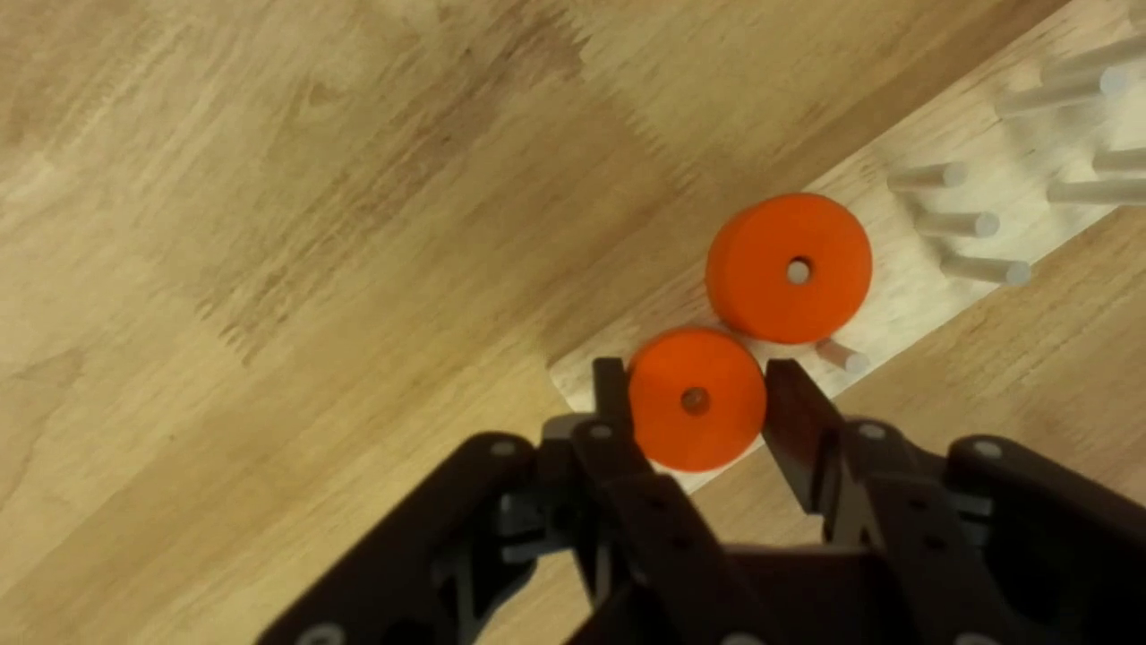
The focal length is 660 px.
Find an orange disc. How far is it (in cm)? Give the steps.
Pixel: (790, 253)
Opposite edges: (706, 268), (871, 268)
Span in pixels = 871 - 706 = 165 px
Actual span ≈ 3.9 cm
Depth = focal length * actual span / span in pixels = 660 * 3.9 / 165 = 15.6 cm
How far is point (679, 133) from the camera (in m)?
0.184
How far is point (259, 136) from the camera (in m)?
0.183
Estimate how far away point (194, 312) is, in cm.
19.0
